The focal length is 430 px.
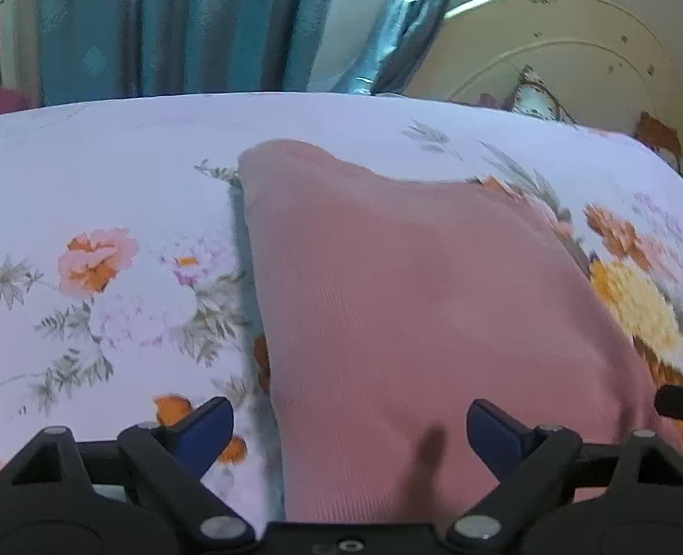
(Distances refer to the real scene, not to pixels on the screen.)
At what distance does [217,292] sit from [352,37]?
126.0 centimetres

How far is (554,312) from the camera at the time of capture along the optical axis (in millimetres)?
233

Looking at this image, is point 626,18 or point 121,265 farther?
point 626,18

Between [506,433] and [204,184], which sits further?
[204,184]

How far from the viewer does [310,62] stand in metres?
1.147

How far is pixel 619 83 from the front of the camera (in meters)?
1.465

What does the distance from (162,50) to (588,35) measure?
1.518 meters

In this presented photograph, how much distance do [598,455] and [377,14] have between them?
1.433 m

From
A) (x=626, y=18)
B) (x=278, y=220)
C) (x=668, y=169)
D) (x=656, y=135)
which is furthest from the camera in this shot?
(x=656, y=135)

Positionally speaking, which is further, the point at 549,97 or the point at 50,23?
the point at 549,97

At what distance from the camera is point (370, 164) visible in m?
0.388

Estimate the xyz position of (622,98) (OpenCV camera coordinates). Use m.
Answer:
(1.259, -0.831, 1.527)

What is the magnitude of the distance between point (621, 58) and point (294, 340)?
6.436ft

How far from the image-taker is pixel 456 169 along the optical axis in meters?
0.420

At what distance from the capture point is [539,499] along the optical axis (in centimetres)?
6.5

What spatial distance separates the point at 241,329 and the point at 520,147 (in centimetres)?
45.1

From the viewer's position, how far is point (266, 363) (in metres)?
0.218

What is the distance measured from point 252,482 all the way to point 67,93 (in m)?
1.286

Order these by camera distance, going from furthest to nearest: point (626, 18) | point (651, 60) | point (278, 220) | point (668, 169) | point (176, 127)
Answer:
point (651, 60) > point (626, 18) > point (668, 169) > point (176, 127) > point (278, 220)

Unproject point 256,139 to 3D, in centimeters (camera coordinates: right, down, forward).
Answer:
(-8.0, -13.0, 38.7)

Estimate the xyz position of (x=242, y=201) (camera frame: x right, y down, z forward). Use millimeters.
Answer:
(-74, -57, 315)

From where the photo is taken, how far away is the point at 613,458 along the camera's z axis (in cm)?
7.8

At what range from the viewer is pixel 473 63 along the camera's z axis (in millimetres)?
1337
